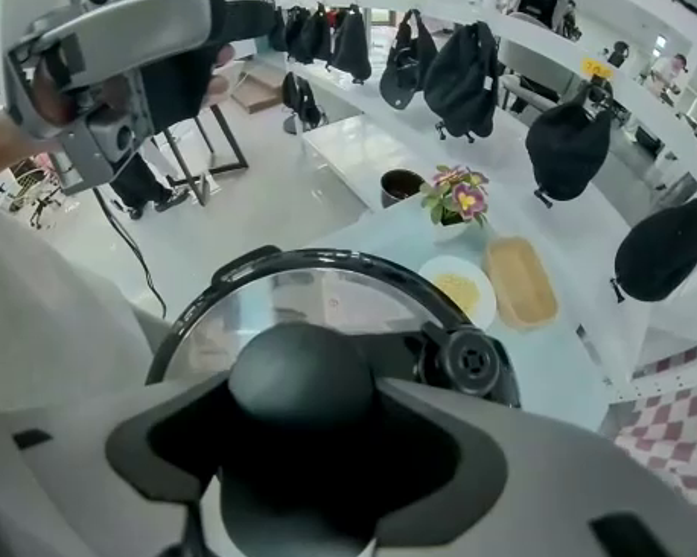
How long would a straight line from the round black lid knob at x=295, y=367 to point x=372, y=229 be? ~40.5 centimetres
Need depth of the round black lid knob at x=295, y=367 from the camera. ~9.0 centimetres
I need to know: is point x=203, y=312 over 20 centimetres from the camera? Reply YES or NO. NO
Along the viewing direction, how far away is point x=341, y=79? ~79.2 centimetres
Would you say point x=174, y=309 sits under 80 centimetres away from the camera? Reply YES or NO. NO
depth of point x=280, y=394 ~8.6 centimetres
